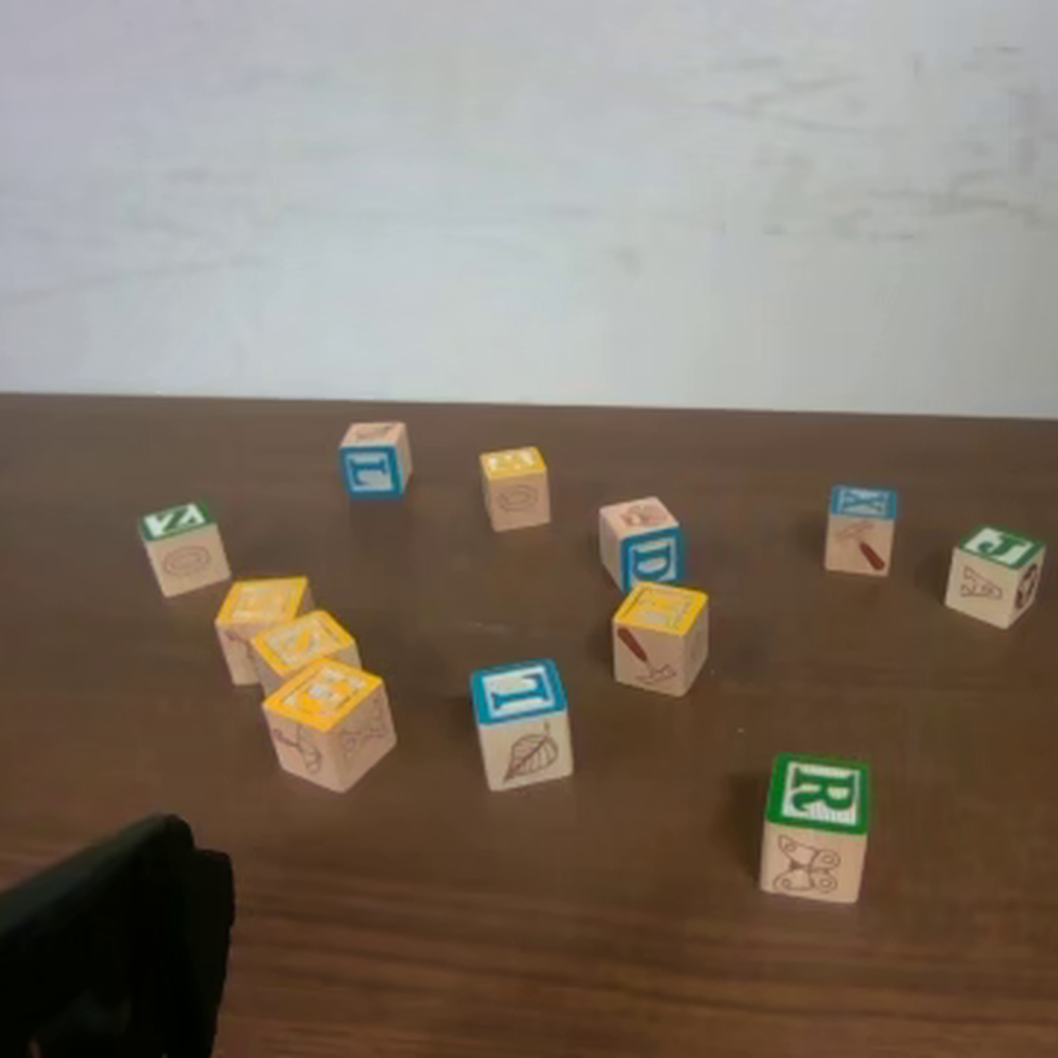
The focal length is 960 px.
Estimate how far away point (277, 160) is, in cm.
57.2
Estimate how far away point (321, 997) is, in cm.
26.6
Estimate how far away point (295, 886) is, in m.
0.299
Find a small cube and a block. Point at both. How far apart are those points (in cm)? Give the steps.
Small cube: pixel (994, 574), depth: about 40.6 cm
Block: pixel (818, 792), depth: about 29.0 cm
Difference across the image: about 11.1 cm
Depth difference = 40.6 - 29.0 = 11.6 cm
Straight-line distance = sqrt(difference across the image^2 + depth difference^2) = sqrt(11.1^2 + 11.6^2) = 16.1 cm
